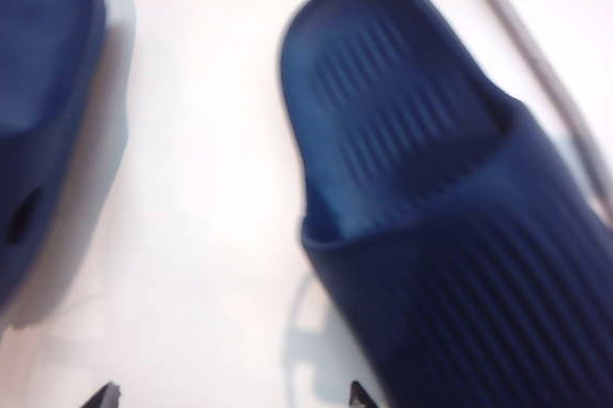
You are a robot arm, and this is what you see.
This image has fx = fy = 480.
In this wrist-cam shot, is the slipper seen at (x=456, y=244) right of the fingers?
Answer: yes
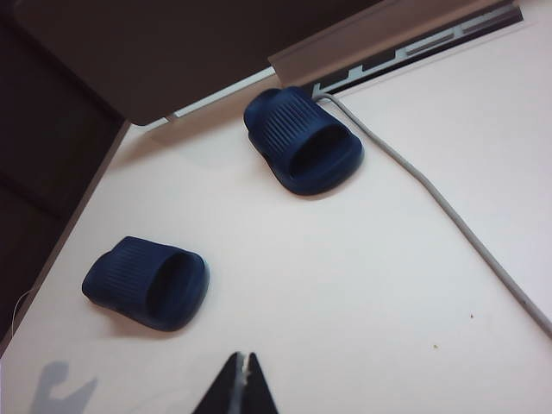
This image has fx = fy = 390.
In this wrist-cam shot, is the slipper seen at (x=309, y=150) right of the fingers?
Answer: yes
